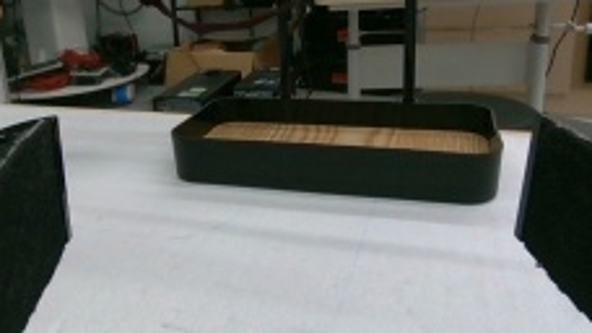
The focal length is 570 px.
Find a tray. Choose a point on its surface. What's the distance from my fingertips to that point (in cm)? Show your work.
Where the fingertips would meet: at (277, 157), depth ≈ 11.2 cm
Tray: at (414, 152), depth ≈ 30.7 cm
Forward = object depth − fingertip depth = 30.7 − 11.2 = 19.5 cm
Right of the fingertips ≈ 9.0 cm
Down from the fingertips ≈ 0.9 cm
Straight-line distance = √(forward² + right² + down²) = √(19.5² + 9.0² + 0.9²) = 21.5 cm
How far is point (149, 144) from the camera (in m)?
0.439
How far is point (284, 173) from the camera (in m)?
0.337
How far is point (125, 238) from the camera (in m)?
0.299
